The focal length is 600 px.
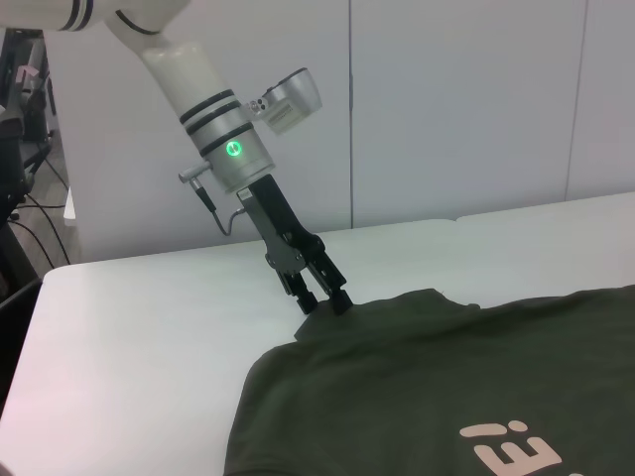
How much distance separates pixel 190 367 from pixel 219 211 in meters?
0.37

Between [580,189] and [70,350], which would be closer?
[70,350]

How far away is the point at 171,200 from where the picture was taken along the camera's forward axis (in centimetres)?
87.6

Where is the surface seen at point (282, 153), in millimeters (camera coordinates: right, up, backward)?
(-61, 131, -897)

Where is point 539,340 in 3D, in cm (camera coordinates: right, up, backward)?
(21.0, -9.8, -58.9)

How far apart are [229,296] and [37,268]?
159.0cm

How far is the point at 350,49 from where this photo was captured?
86.5 cm

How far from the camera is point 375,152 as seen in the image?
0.93 metres

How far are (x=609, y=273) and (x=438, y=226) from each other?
268 mm

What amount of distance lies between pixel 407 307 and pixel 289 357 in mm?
164

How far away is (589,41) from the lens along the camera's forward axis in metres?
0.95

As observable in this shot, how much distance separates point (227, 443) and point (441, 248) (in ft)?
1.57

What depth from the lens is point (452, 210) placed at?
1.00 meters

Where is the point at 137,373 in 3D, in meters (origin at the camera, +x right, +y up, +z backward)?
(-0.174, -0.125, -0.567)

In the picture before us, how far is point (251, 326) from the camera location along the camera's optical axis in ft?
2.12

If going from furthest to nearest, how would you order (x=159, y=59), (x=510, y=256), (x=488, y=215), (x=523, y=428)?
(x=488, y=215) → (x=510, y=256) → (x=159, y=59) → (x=523, y=428)

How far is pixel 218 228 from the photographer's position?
91.0 cm

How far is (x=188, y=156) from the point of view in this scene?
86.1 centimetres

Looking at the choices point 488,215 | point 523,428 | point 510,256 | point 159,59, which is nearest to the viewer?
point 523,428

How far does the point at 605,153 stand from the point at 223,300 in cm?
71.9

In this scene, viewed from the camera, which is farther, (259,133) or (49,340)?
(259,133)

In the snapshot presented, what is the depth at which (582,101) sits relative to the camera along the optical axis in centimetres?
98.9

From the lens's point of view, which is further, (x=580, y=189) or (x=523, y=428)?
(x=580, y=189)
